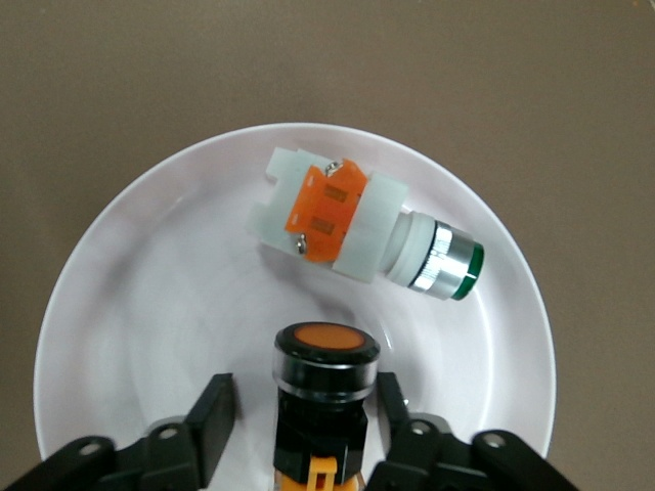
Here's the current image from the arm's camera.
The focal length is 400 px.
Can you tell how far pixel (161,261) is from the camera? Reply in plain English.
Approximately 15.3 cm.
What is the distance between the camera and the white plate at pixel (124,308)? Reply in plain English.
15.2 cm from the camera.
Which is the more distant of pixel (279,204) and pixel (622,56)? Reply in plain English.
Pixel (622,56) is farther.
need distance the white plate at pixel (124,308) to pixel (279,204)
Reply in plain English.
roughly 7.5 cm
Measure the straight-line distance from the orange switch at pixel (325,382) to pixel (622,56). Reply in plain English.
It's about 18.3 cm.
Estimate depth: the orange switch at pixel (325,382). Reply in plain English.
It's about 11.8 cm away.
